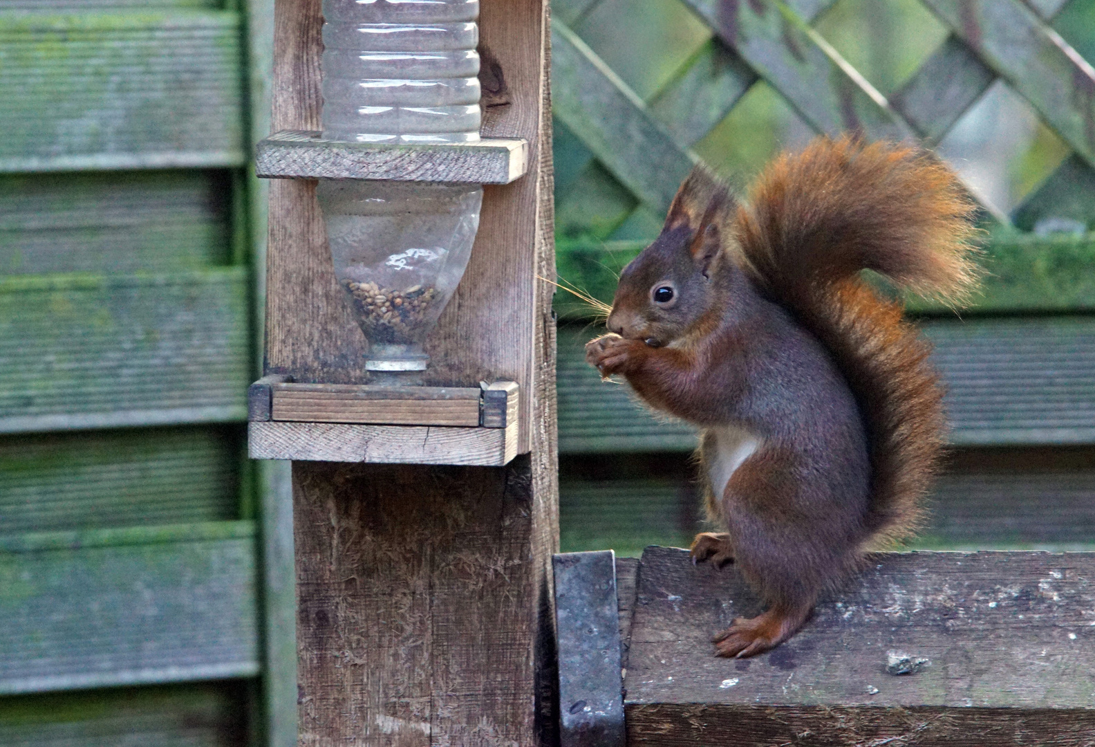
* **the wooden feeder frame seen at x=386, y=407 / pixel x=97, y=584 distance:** 51 cm
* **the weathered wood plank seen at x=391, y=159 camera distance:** 75 cm
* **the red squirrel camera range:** 91 cm
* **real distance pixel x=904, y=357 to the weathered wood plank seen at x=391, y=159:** 28 cm
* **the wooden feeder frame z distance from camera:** 76 cm
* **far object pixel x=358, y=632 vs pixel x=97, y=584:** pixel x=97, y=584
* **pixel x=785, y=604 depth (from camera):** 84 cm
